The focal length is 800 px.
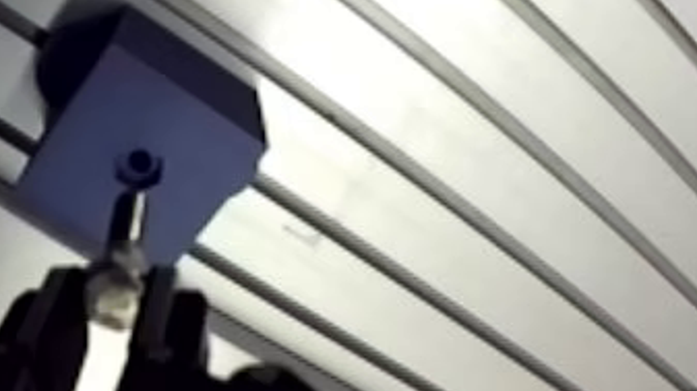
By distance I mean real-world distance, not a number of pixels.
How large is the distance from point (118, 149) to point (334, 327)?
191mm

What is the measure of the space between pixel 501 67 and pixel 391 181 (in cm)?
8.0

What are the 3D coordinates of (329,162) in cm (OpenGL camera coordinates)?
(-0.9, 1.6, -39.2)

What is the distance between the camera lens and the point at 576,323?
18.28 inches

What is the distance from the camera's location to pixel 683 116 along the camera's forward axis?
1.362 ft

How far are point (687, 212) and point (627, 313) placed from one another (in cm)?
7.4

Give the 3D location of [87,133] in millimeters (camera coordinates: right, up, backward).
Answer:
(-99, 24, -292)

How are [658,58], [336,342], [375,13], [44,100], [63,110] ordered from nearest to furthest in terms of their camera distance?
1. [63,110]
2. [44,100]
3. [375,13]
4. [658,58]
5. [336,342]

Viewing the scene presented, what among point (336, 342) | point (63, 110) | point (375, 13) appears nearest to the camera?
point (63, 110)

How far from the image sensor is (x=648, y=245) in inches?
18.01

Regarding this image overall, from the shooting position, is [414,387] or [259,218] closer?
[259,218]

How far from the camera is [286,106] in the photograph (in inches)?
14.82

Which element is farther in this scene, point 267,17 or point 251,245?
point 251,245

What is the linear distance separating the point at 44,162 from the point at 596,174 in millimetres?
285

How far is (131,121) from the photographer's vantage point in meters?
0.294

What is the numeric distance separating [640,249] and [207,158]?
0.919 ft

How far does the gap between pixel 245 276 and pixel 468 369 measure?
14.8 centimetres

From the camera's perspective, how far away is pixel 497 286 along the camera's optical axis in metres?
0.442

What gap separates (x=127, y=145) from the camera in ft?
0.978

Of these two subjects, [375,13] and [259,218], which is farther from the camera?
[259,218]

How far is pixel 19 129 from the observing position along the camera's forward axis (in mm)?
364

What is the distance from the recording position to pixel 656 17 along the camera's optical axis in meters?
0.395

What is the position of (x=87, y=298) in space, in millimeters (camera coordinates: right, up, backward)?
(-56, -22, -165)
